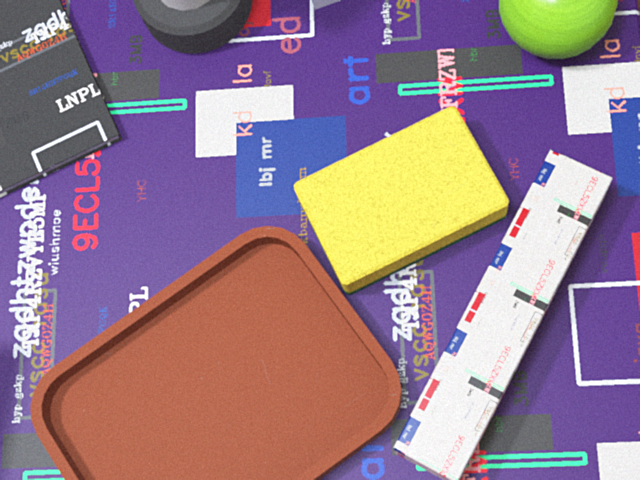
Query: Estimate depth: the sponge located at [402, 200].
Result: Roughly 678 mm
Query: The point at [311, 427] — depth?
Result: Roughly 674 mm
Query: the depth at the tray located at [223, 377]?
Result: Roughly 689 mm
Query: What's the camera's distance to the point at [473, 201]?
Result: Roughly 673 mm
Query: I'd like the distance from the camera to the box located at [502, 317].
Result: Roughly 646 mm
